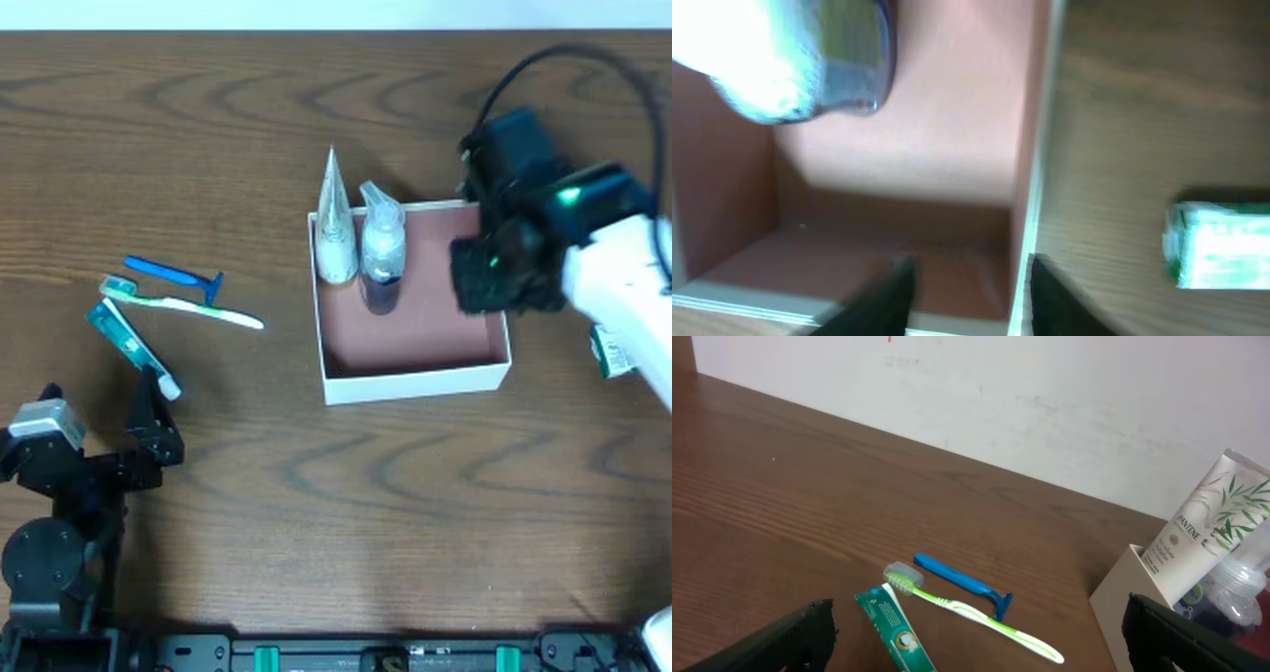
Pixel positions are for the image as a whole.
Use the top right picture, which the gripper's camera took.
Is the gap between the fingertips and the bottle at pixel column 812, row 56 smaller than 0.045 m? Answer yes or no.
no
